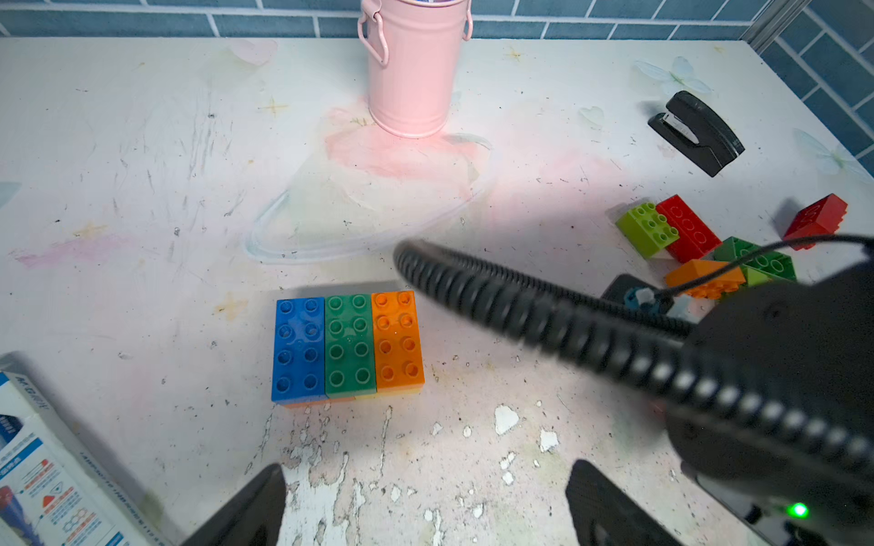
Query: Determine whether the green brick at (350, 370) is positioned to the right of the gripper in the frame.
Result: no
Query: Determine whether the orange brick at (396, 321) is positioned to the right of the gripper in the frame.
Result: no
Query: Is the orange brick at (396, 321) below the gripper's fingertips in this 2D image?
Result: no
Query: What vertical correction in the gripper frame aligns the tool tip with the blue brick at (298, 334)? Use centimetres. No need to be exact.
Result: 3 cm down
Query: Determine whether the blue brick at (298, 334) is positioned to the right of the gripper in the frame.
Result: no
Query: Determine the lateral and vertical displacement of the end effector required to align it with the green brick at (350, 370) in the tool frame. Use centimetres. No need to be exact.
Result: 5 cm to the left; 4 cm down
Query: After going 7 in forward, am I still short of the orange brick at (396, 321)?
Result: no
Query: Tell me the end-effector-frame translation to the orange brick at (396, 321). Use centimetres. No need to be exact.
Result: 2 cm to the left; 3 cm down; 12 cm forward
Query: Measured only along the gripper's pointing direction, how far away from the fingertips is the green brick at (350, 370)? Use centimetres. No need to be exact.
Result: approximately 9 cm
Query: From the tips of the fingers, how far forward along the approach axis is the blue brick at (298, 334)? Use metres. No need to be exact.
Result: approximately 0.11 m
